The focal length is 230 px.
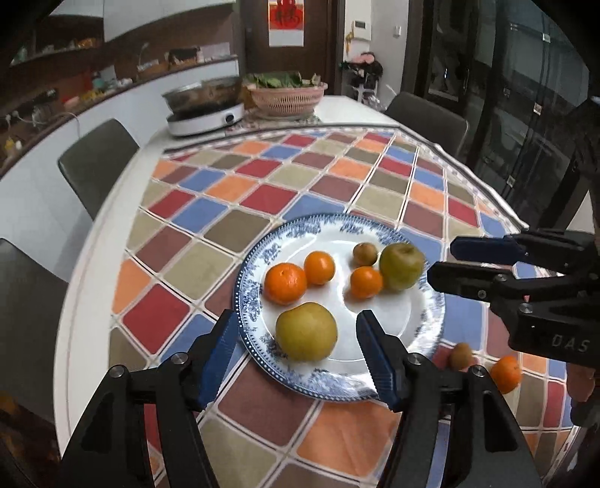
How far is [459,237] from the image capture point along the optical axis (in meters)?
0.136

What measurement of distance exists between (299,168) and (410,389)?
392 mm

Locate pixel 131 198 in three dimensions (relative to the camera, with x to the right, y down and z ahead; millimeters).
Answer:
(-328, -111, 358)

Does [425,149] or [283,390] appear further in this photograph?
[425,149]

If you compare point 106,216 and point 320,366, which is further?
point 106,216

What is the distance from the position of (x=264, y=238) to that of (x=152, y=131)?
1.817m

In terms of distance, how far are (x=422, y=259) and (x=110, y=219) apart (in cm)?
49.0

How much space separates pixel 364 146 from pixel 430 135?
1.084 feet

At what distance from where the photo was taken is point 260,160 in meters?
0.422

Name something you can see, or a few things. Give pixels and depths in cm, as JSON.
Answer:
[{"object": "yellow pear", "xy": [306, 331], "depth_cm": 16.0}, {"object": "small brown fruit", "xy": [365, 253], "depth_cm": 23.6}, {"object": "blue-patterned white plate", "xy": [423, 319], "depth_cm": 19.8}, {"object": "pink basket", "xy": [287, 98], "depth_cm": 52.0}, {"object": "green apple", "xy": [401, 265], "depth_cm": 20.2}]

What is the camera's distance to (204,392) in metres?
0.067

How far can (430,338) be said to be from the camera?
0.181m

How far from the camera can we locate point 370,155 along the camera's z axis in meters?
0.448

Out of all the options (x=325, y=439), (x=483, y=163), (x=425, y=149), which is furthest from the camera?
(x=483, y=163)

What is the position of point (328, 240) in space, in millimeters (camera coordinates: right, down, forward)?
(37, -18, 272)

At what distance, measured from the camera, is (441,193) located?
0.365 meters

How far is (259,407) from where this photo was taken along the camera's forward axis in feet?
0.520

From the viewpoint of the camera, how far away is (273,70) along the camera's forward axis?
1643mm
